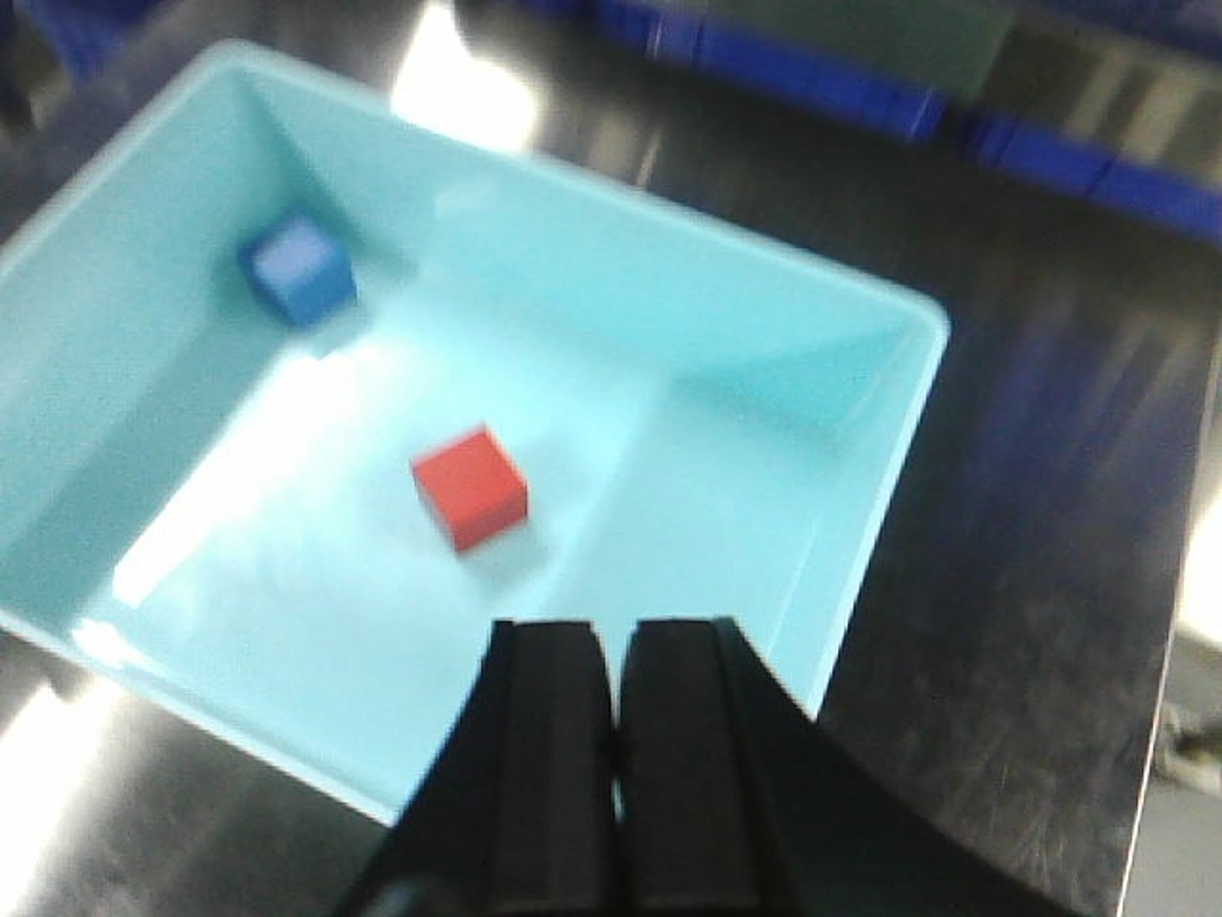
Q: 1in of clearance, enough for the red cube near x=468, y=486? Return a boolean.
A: False
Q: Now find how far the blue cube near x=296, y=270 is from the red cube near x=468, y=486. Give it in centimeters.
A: 13.8cm
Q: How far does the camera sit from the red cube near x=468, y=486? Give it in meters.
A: 0.377m
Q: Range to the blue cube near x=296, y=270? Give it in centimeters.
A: 43.0cm
